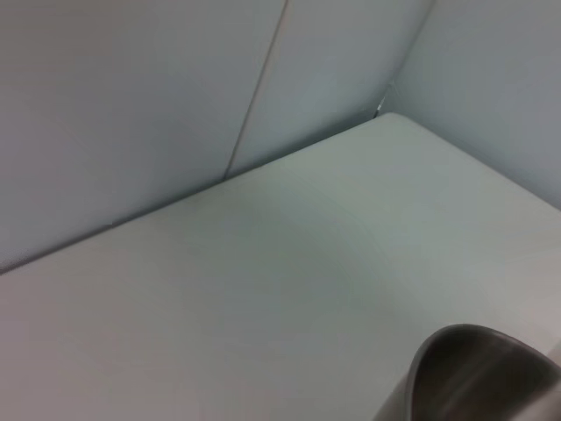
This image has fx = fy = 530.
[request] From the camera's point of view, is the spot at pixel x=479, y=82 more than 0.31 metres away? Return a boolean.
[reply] True
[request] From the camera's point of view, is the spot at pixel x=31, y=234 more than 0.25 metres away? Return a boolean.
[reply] True
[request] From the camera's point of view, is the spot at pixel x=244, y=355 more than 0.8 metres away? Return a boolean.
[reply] False
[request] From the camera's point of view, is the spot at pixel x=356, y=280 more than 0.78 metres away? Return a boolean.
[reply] False
